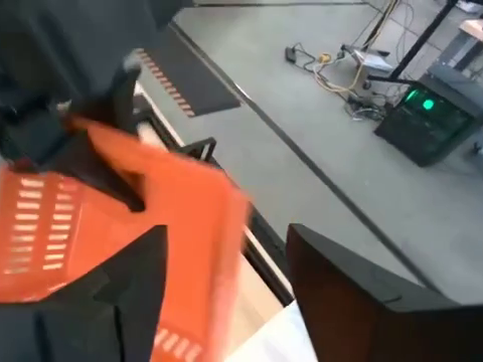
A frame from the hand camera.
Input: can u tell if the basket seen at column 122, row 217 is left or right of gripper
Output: left
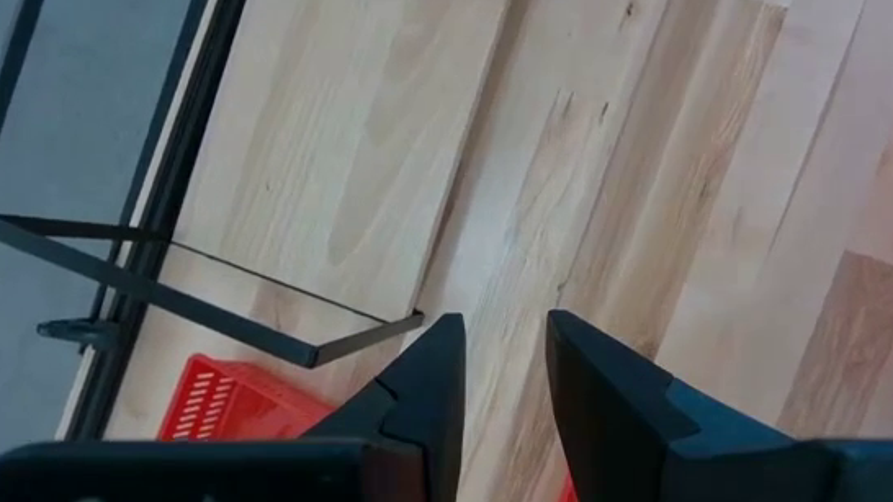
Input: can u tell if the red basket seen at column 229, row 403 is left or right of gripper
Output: left
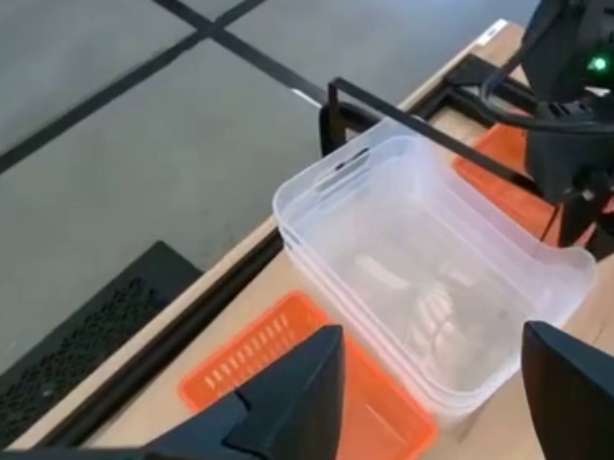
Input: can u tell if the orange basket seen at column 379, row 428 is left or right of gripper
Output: left
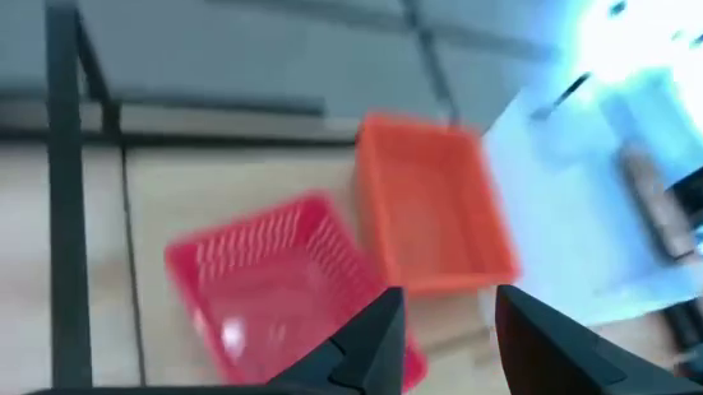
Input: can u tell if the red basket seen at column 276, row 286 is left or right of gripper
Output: left
